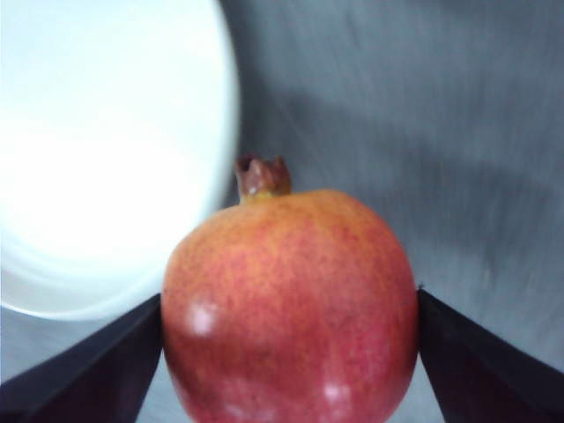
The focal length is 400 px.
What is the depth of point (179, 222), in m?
0.189
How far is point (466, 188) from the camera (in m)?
0.164
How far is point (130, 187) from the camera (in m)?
0.199
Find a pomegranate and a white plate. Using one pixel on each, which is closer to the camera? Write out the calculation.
Pomegranate: at (291, 304), depth ≈ 8.6 cm
White plate: at (107, 150), depth ≈ 20.0 cm
Depths: 8.6 < 20.0
Closer: pomegranate
